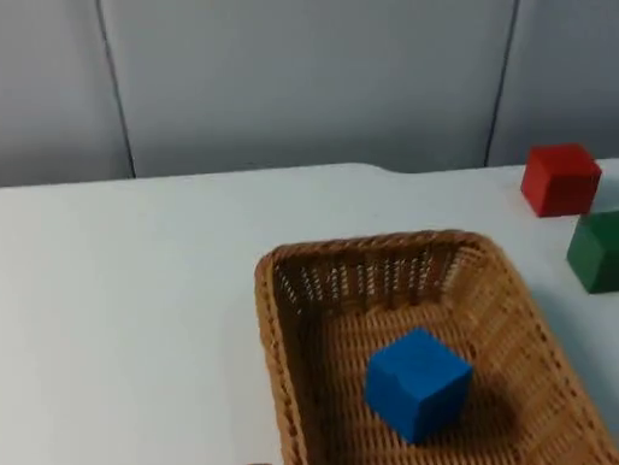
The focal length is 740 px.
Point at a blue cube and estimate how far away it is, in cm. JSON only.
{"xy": [417, 388], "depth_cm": 48.7}
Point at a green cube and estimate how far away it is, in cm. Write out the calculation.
Pixel: (593, 252)
Endpoints: (593, 215), (593, 293)
Size in the image = 293 − 215 = 78 px
Actual size ≈ 6.6 cm
Distance = focal length × actual size / size in the image = 740 × 6.6 / 78 = 62.6 cm
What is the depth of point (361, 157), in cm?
84.7
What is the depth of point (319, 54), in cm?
76.2
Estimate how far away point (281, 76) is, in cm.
77.8
